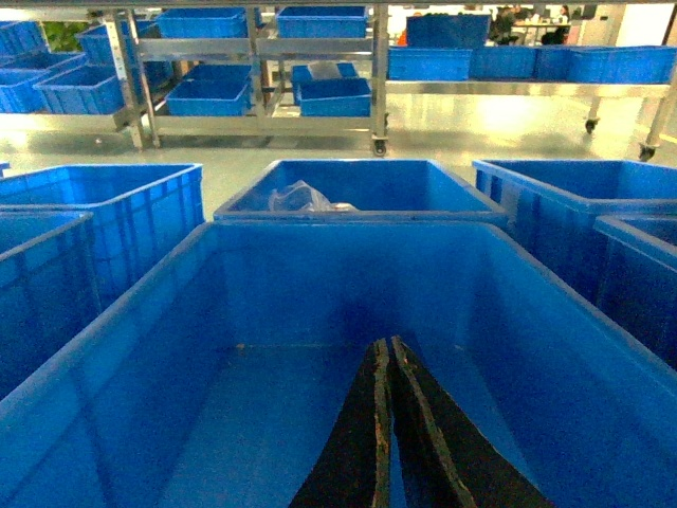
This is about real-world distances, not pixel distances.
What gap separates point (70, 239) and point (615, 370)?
0.526 meters

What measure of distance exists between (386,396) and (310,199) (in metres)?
0.646

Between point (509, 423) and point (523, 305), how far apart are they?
0.374 feet

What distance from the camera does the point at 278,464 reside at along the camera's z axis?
36.6 cm

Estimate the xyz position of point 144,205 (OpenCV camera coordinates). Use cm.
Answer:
(-32.5, -9.4, 67.9)

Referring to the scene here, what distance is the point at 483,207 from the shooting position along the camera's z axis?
21.50 inches

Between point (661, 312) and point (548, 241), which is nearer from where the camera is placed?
point (661, 312)

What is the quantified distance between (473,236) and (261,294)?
0.821 feet

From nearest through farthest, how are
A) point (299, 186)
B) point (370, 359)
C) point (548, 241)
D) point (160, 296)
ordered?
point (370, 359), point (160, 296), point (548, 241), point (299, 186)

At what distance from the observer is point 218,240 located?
18.77 inches

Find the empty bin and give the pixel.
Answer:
(317,319)

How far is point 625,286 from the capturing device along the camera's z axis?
0.444 m

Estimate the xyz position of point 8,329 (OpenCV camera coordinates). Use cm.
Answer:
(-30.5, 5.8, 38.3)

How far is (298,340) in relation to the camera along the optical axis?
1.712 feet

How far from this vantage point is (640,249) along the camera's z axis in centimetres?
40.8

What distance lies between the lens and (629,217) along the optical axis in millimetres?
486

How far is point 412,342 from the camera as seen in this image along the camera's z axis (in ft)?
1.696

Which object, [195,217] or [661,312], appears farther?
[195,217]
